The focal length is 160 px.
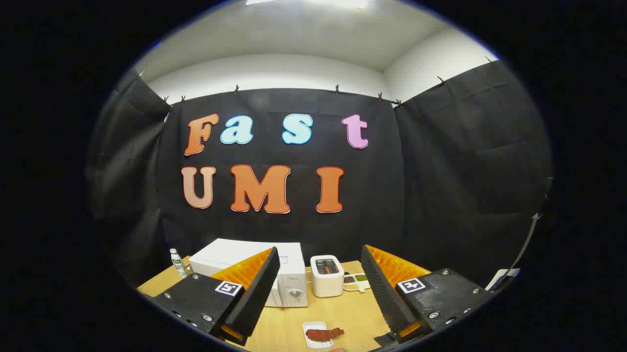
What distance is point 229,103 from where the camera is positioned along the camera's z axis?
0.92 m

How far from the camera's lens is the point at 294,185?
90.9 cm

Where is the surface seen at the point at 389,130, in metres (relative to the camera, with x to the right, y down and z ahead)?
(0.547, -0.389, 1.040)

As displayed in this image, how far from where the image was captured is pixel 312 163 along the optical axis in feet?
3.07

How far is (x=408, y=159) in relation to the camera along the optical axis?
985 mm

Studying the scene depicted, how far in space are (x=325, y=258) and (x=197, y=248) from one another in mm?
902

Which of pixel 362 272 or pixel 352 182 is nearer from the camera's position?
pixel 362 272

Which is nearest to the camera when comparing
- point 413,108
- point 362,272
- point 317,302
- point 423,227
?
point 317,302

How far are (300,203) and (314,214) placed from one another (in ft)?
0.36

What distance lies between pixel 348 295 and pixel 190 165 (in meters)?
1.22

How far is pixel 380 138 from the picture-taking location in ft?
3.34

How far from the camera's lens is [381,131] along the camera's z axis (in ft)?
3.37

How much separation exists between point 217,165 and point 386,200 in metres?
1.10

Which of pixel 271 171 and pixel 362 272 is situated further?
pixel 271 171

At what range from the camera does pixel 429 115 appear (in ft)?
2.65

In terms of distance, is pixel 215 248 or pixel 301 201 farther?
pixel 301 201

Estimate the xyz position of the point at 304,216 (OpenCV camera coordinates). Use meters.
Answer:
(-0.055, 0.269, 0.899)

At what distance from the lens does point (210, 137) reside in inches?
34.62

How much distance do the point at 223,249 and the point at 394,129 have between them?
1321mm

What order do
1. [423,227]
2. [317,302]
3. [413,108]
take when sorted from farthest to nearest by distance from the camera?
[413,108] > [423,227] > [317,302]

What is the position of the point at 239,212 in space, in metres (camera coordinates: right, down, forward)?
(-0.440, 0.241, 0.857)

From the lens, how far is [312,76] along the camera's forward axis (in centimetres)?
120.2

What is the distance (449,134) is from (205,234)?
169.9cm
